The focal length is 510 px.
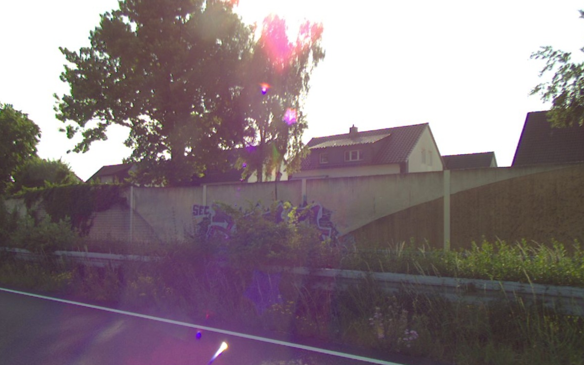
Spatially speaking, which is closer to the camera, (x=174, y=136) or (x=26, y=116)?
(x=174, y=136)

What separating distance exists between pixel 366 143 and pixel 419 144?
454 centimetres

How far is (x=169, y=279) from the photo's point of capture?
8.76 meters

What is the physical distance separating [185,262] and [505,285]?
200 inches

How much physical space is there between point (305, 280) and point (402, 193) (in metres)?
13.1

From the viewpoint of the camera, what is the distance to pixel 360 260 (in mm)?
7292

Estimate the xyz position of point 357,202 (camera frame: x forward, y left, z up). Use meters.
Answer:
(20.85, -2.58, -0.79)

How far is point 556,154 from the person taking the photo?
120ft

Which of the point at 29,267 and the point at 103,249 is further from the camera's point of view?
the point at 29,267

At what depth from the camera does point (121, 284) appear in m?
9.63

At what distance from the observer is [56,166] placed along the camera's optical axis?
4370 cm

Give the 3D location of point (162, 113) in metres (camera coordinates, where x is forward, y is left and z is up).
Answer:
(30.69, 7.98, 4.10)

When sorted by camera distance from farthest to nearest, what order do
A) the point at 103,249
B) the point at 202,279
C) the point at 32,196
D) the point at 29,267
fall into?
the point at 32,196
the point at 29,267
the point at 103,249
the point at 202,279

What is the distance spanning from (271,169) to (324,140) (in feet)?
66.0

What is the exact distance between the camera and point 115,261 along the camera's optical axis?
9996 millimetres

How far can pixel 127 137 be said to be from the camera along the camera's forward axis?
93.9ft

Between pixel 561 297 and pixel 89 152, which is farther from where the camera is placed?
pixel 89 152

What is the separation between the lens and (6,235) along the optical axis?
13.3 metres

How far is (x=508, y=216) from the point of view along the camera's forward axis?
17.8 m

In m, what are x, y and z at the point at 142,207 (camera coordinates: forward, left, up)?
(28.31, 8.59, -1.40)

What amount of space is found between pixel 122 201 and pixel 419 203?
17.6 m

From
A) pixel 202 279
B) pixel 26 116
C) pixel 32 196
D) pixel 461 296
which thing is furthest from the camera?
pixel 26 116

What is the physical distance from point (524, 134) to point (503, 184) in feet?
79.6
